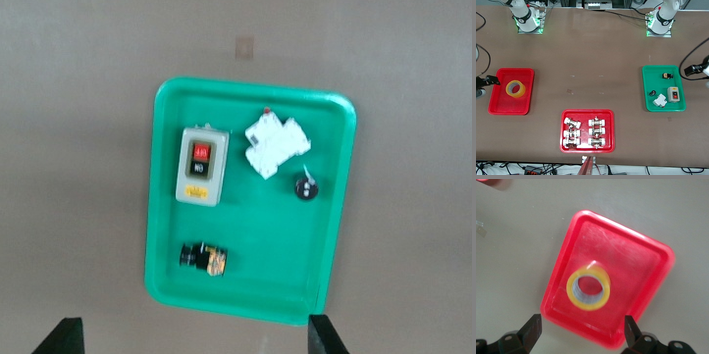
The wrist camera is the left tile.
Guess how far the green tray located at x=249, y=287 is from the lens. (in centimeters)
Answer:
about 57.3 centimeters
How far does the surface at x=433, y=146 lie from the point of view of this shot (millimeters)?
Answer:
about 505 millimeters
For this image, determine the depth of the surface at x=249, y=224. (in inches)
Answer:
about 21.7 inches
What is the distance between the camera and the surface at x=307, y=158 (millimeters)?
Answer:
about 522 millimeters
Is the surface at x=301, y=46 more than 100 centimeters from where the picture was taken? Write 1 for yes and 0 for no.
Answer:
0
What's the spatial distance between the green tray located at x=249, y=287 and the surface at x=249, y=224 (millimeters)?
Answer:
about 102 millimeters
